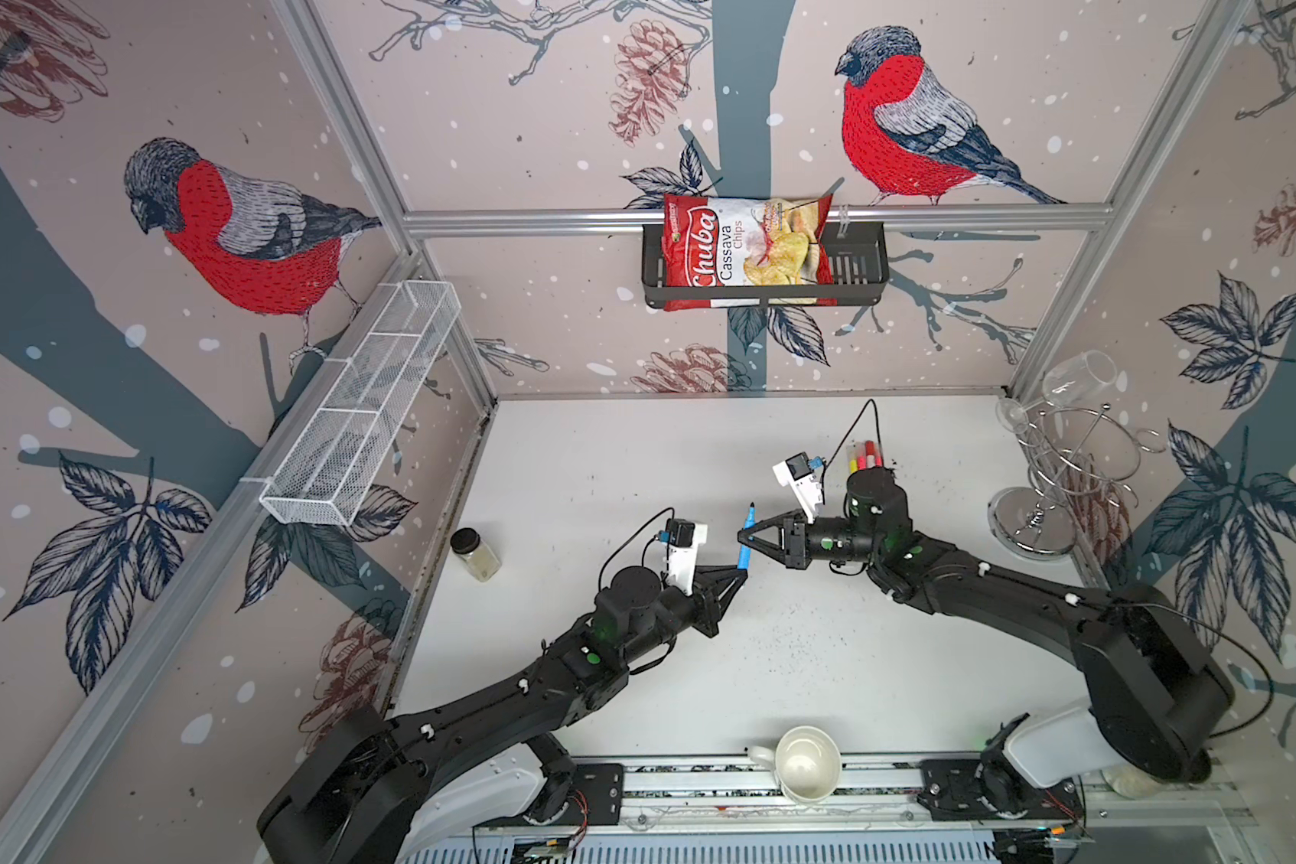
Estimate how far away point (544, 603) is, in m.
0.96
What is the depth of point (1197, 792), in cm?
74.9
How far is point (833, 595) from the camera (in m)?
0.94
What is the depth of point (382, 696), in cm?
88.1
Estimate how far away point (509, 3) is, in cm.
74.8
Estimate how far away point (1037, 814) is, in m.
0.72
